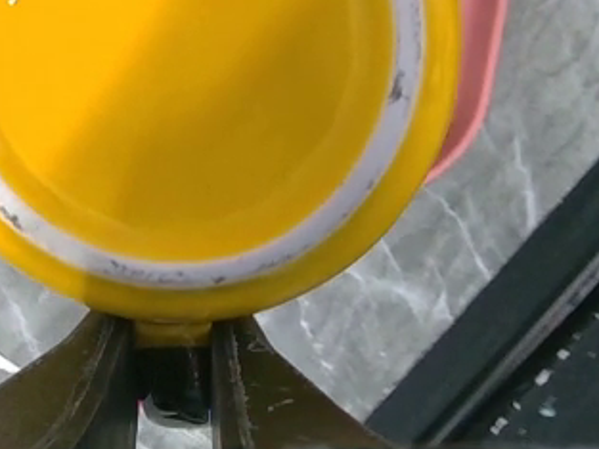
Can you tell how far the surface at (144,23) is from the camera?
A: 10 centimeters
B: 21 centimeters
A

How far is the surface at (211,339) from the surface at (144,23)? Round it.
5 centimeters

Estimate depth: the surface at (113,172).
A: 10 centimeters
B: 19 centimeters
A

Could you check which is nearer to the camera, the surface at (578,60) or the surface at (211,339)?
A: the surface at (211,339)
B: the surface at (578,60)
A

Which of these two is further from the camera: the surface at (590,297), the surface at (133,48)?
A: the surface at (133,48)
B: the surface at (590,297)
B

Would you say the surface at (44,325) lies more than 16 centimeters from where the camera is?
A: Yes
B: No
A

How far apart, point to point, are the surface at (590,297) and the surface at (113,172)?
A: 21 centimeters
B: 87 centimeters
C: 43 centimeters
A

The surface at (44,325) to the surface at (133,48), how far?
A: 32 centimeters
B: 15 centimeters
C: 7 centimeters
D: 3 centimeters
B

